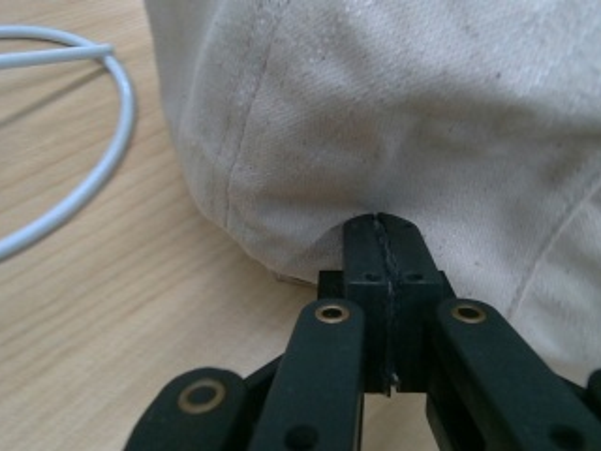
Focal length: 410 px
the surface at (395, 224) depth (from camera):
9.6 cm
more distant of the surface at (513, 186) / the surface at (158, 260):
The surface at (158, 260)
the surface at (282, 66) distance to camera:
7.9 cm
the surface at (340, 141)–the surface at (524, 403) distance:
7.1 cm
